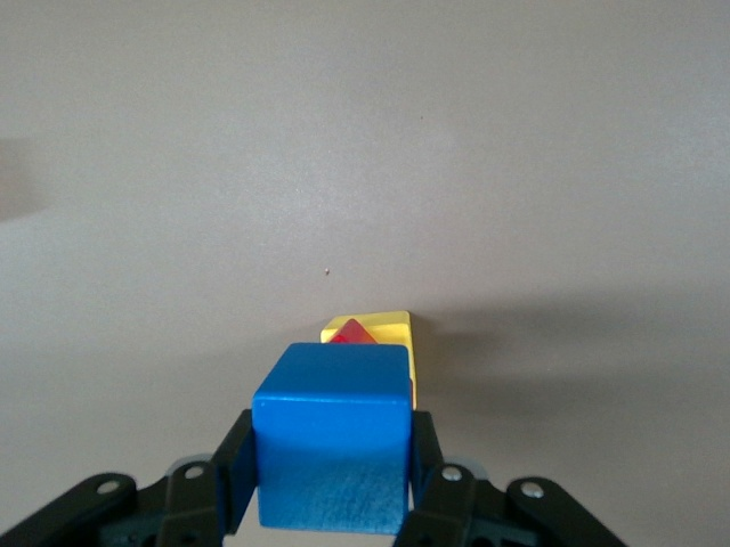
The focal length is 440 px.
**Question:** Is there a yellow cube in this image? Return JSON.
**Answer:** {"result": true}

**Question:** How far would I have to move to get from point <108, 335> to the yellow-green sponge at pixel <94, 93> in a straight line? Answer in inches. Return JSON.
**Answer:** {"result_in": null}

